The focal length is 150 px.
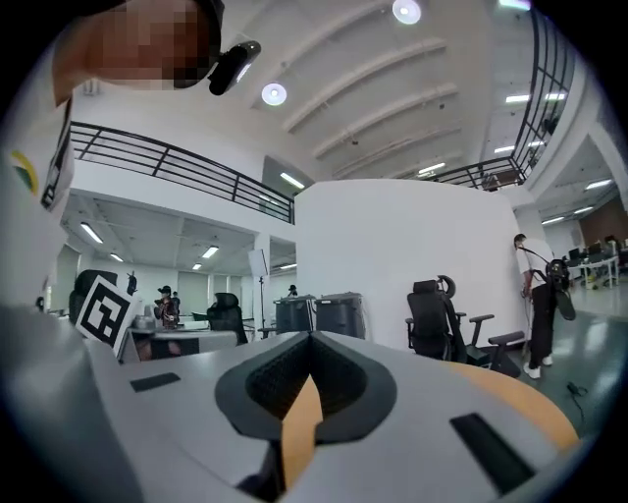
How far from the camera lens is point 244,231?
273.4 cm

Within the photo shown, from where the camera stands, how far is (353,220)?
2.665m

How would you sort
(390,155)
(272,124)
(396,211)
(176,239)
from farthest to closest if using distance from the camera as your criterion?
1. (390,155)
2. (272,124)
3. (176,239)
4. (396,211)

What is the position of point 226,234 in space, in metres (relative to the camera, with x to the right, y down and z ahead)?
(-1.989, -0.519, 3.170)

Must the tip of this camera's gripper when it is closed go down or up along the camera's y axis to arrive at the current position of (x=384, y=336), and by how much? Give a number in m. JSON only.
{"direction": "down", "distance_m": 1.147}

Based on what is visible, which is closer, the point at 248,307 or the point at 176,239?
the point at 176,239

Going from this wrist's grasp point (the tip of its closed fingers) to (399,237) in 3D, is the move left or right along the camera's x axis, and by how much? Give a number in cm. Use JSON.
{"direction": "right", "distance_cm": 137.6}

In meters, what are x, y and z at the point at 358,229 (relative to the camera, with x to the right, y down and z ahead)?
(0.835, -0.486, 2.574)

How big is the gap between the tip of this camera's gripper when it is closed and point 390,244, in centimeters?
244.1

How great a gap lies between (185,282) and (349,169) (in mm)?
8249

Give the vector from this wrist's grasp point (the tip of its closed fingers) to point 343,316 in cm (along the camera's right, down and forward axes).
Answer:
(39.6, 67.8, 161.3)

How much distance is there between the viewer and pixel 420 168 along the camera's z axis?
5.481 meters

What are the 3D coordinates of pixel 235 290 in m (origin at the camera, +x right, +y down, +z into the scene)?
(-3.623, 1.588, 6.504)

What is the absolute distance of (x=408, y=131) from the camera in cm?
401.3

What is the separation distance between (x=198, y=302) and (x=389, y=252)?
21.937 ft

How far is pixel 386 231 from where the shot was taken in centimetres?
226.5

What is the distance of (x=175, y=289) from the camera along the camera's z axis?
442.6 cm

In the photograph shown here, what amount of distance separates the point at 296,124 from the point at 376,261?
5.159 metres

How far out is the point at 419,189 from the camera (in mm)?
2023

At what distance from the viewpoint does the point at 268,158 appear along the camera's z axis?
3.889 meters

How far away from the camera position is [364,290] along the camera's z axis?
7.585 ft

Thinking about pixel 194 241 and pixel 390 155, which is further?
pixel 390 155

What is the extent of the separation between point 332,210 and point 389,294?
1.950 meters

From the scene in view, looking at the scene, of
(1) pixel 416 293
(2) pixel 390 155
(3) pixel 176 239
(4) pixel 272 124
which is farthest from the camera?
(2) pixel 390 155

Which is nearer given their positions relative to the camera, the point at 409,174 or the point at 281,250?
the point at 281,250

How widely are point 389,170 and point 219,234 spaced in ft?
24.117

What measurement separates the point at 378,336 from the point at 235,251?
4333 millimetres
